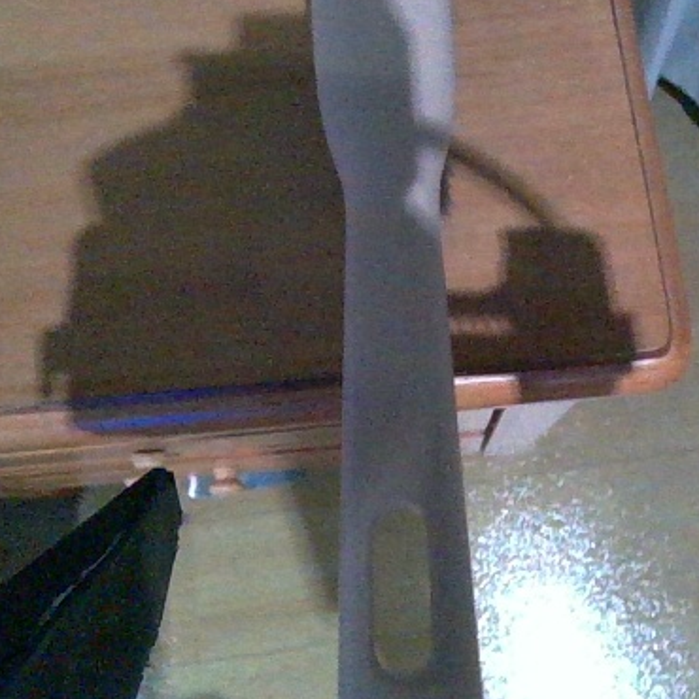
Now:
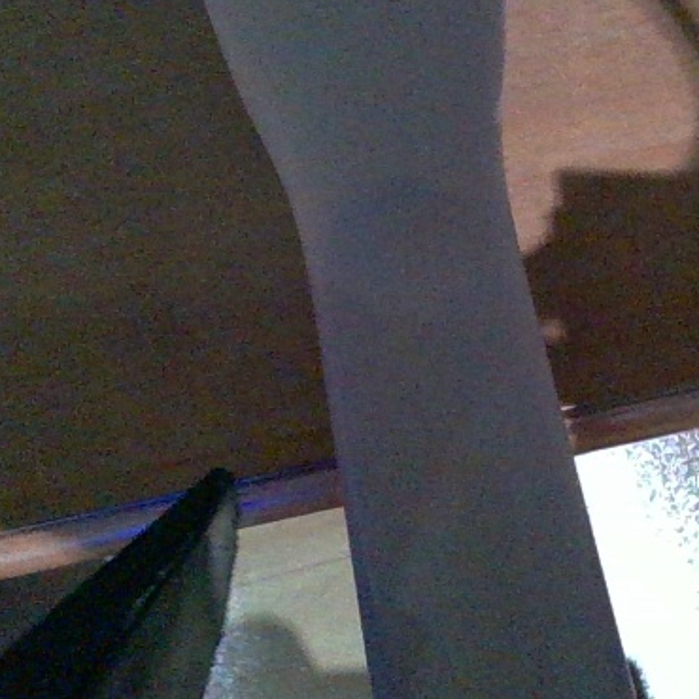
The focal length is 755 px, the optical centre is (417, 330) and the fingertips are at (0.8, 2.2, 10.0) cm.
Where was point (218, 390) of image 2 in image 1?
[256, 328]
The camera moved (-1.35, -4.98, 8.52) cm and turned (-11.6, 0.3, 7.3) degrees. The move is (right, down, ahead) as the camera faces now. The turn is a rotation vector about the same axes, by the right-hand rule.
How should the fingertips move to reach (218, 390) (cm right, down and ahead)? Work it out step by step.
Same point in image 1: (256, 328)
Lens distortion: small
Corrected for the turn = (256, 328) rotated by (11.6, -0.3, -7.3) degrees = (240, 195)
Parallax in y = 195 − 390 = -195 px
Pixels from centre = 195 − 330 = -135 px
Depth = (focal length × move down − pixels from centre × move ahead) ÷ parallax = (755 × (-4.98) − (-135) × 8.52) ÷ (-195) = (-3759.9 − (-1150.2)) ÷ (-195) = -2609.7 ÷ (-195) = 13.4 cm
Right of the camera = (x − centre x) × depth ÷ focal length = (218 − 417) × 13.4 ÷ 755 = -3.5 cm
Down from the camera = (y − centre y) × depth ÷ focal length = (390 − 330) × 13.4 ÷ 755 = 1.1 cm
Offset = (right, down, depth) − fingertips = (-3.5, 1.1, 13.4) − (0.8, 2.2, 10.0) = (-4.3, -1.1, 3.4) cm
Would the fingertips close on that exact spot? no
